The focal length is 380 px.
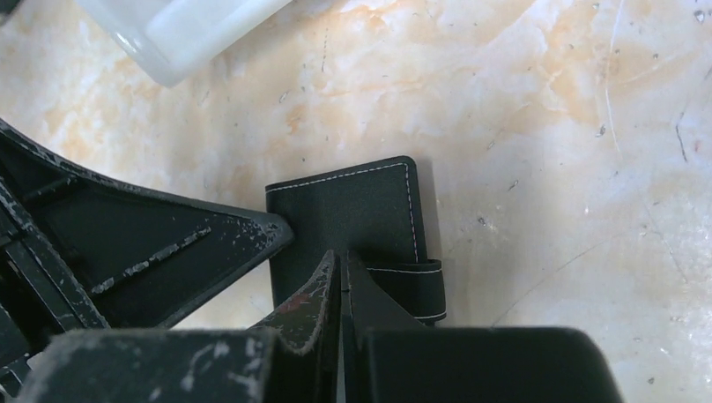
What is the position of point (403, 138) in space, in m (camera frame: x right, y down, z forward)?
(0.020, -0.027, 0.165)

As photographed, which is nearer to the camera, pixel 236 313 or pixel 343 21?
pixel 343 21

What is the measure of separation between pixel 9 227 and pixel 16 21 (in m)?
0.39

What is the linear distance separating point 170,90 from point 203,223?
13.8cm

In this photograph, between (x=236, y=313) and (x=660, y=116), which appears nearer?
(x=660, y=116)

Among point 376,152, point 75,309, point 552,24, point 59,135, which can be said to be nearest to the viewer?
point 75,309

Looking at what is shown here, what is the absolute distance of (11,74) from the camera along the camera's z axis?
37.1cm

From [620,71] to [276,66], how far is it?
154 mm

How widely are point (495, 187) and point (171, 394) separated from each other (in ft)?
0.45

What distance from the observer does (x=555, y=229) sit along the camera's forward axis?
135mm

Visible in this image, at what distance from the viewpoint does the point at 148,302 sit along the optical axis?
0.13 meters

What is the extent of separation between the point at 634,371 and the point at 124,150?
30.7 centimetres

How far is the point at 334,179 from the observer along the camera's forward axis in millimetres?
163

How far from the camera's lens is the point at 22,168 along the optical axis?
124 millimetres

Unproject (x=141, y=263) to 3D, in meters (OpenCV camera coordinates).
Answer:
(-0.077, 0.022, 0.135)

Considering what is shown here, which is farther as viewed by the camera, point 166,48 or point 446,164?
point 166,48

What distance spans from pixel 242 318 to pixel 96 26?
10.41 inches

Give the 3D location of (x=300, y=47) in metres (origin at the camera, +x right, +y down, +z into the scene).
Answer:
(-0.028, -0.079, 0.195)

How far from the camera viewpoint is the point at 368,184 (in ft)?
0.51

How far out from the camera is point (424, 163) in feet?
0.52

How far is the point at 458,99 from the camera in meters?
0.15

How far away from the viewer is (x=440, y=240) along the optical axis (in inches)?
6.09

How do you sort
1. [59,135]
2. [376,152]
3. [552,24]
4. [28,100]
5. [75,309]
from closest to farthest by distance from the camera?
[75,309] → [552,24] → [376,152] → [59,135] → [28,100]
